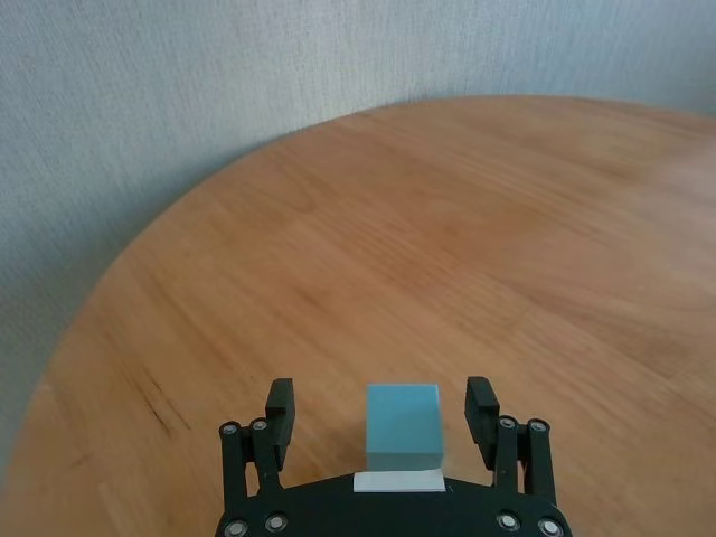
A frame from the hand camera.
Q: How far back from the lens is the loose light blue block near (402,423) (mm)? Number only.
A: 173
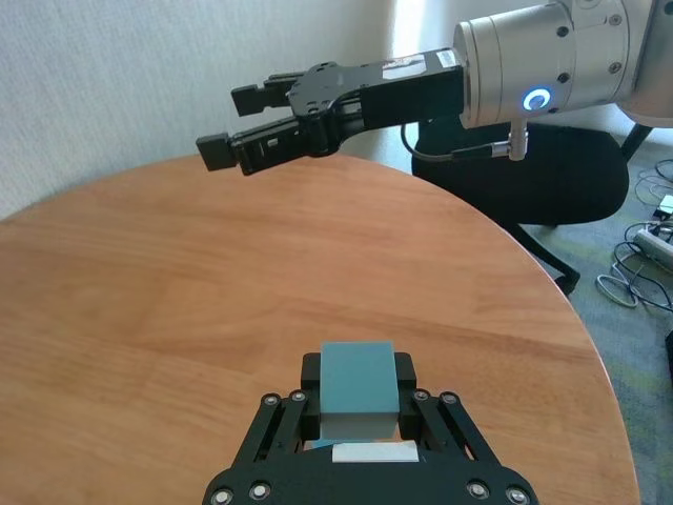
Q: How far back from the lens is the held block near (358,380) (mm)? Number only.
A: 154
